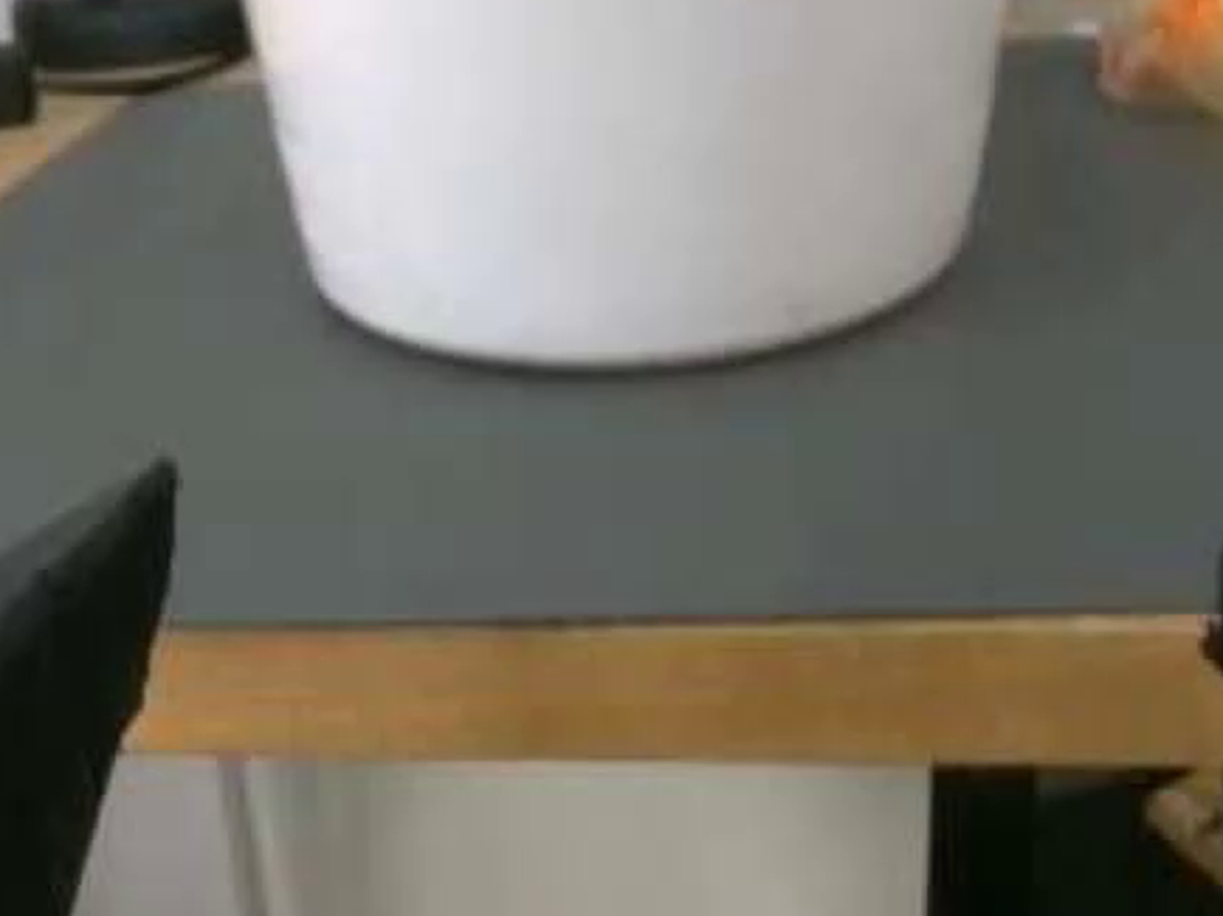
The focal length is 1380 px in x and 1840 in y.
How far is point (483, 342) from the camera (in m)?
0.347
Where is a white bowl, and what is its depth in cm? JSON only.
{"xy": [632, 43], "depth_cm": 30.3}
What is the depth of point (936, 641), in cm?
26.1
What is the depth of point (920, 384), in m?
0.333
